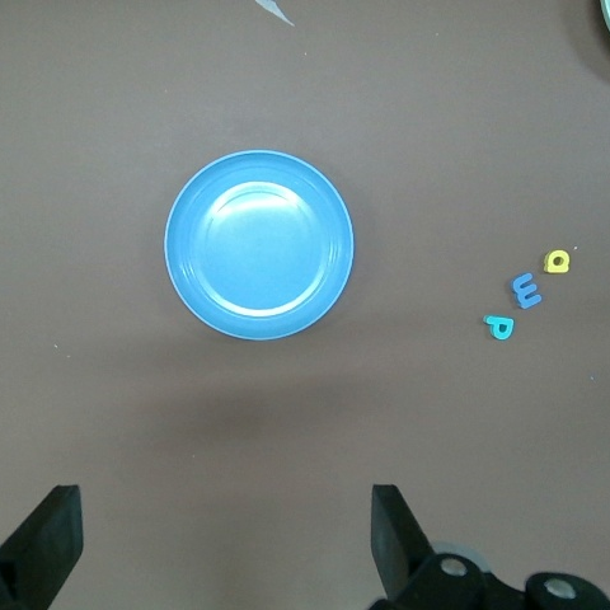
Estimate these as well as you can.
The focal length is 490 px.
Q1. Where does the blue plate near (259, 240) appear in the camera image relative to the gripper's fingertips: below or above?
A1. In the camera image, the blue plate near (259, 240) is above the gripper's fingertips.

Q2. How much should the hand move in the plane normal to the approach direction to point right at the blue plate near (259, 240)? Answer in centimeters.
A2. The in-plane displacement from the gripper axis to the blue plate near (259, 240) amounts to 1.0 cm right and 10.5 cm up.

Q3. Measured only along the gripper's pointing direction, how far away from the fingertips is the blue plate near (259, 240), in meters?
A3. Something like 0.378 m.

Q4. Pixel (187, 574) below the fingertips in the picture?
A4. Yes.

